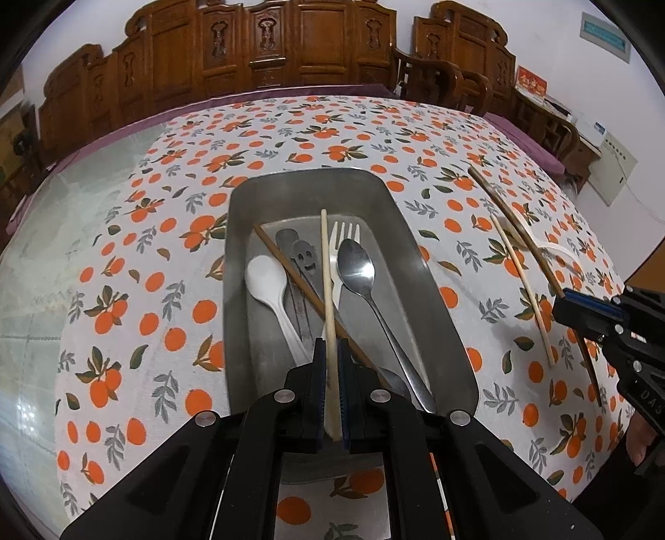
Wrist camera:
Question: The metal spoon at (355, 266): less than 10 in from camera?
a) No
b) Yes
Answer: b

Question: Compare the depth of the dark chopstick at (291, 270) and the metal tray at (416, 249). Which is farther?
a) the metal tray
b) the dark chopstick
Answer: b

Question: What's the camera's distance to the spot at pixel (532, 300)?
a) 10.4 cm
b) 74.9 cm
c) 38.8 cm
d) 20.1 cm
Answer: d

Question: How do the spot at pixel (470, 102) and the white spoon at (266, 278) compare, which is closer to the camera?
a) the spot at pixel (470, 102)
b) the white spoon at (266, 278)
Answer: b

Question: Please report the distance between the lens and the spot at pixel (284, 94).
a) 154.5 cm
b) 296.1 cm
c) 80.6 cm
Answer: c

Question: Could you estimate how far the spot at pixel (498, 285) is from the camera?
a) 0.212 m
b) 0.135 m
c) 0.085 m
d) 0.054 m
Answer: a

